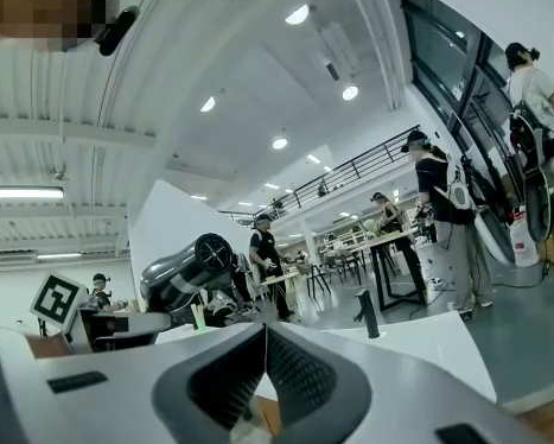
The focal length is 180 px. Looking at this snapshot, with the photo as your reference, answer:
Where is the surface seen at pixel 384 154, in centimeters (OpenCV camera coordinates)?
(372.1, -234.4, 550.2)

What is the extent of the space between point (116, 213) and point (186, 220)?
162.6 cm

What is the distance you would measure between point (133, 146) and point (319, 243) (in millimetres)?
6629

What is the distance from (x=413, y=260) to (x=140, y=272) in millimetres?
3714

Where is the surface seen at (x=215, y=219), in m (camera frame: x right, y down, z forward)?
(-1.767, -0.098, 4.920)

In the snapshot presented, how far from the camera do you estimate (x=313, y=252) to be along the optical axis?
21.409 ft

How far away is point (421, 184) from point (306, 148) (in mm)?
6449

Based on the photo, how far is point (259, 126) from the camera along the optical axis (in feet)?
19.829

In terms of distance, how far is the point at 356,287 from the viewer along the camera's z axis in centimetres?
298.3

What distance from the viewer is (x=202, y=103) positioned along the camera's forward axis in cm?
140.9

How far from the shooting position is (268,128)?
6.267 m

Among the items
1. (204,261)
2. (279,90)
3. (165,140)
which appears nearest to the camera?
(204,261)

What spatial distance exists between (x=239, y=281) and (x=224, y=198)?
6117mm

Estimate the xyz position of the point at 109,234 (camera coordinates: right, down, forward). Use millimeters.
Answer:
(-4056, 241, 3311)

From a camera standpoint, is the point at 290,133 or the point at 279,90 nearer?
the point at 279,90

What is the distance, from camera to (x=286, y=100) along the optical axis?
5.287 metres

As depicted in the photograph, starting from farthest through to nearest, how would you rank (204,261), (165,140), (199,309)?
1. (165,140)
2. (199,309)
3. (204,261)

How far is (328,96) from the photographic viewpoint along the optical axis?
5306 millimetres

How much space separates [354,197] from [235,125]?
190.01 inches

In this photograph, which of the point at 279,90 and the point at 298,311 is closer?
the point at 298,311

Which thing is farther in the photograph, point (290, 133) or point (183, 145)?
point (290, 133)

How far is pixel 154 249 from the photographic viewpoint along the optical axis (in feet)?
9.255

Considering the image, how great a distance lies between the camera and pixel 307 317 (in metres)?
2.251
